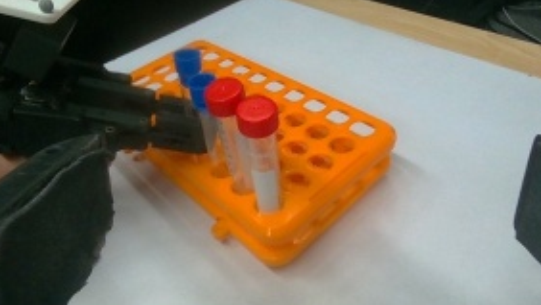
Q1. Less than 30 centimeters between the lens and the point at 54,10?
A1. Yes.

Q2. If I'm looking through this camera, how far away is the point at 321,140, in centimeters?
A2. 29 centimeters.

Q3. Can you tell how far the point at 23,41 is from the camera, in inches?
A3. 8 inches.

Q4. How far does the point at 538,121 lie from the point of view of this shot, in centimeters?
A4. 34 centimeters.

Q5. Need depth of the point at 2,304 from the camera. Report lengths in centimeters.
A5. 6 centimeters.

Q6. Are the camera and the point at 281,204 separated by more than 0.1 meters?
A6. Yes.

